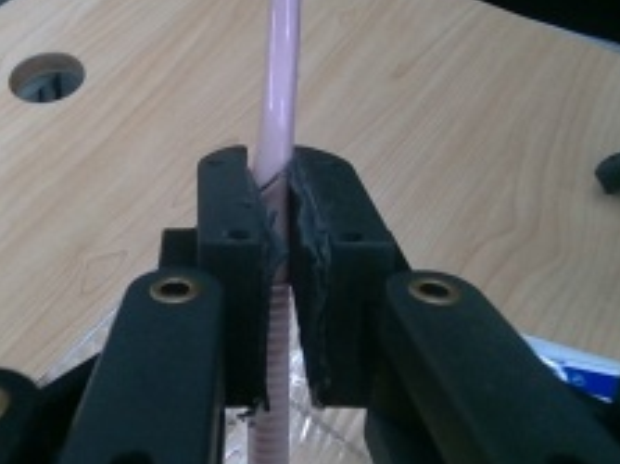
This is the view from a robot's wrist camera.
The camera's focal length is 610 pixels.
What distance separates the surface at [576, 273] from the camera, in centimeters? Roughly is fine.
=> 33 cm
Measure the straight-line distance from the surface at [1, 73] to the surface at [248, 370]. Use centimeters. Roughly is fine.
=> 36 cm
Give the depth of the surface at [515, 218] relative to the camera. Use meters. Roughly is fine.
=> 0.35 m
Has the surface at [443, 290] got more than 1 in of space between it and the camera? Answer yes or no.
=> Yes
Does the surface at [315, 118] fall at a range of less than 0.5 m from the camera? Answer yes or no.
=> Yes
